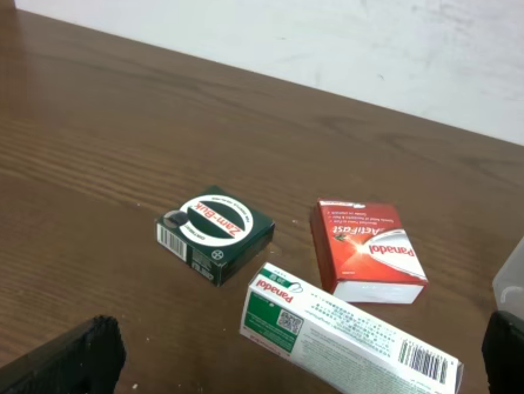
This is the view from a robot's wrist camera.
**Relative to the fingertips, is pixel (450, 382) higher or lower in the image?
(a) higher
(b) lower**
b

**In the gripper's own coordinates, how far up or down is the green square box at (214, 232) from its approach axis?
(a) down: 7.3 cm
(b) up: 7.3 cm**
a

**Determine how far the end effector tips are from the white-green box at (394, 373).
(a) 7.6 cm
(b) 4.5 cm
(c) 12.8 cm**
c

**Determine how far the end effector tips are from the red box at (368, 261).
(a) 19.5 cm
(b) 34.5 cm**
a

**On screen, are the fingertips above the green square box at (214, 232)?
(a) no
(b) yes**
a

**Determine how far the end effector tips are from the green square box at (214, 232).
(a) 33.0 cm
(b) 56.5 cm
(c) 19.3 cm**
c

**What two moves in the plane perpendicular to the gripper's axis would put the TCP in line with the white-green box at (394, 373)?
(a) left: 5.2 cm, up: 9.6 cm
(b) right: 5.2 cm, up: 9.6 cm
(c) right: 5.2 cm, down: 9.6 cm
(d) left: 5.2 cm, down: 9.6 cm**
c

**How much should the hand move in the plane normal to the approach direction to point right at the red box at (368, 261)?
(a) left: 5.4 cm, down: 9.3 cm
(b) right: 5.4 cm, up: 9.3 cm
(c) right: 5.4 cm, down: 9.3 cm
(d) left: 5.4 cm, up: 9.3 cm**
c

